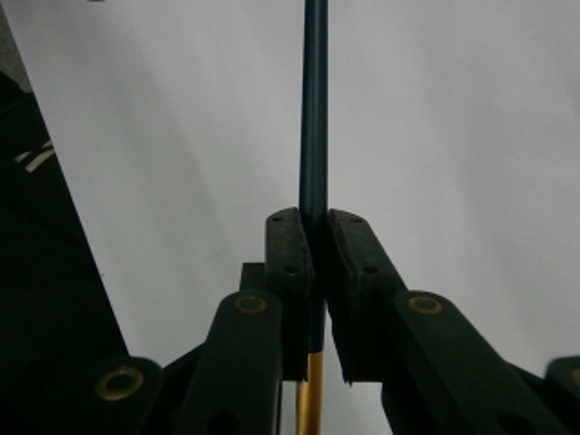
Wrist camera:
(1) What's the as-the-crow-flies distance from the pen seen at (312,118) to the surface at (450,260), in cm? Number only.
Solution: 16.5
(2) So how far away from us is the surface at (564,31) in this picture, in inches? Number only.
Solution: 8.6
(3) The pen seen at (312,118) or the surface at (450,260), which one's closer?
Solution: pen seen at (312,118)
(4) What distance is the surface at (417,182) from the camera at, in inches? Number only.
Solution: 8.7
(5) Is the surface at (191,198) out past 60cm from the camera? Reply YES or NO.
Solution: NO.
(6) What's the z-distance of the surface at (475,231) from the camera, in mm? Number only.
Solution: 219
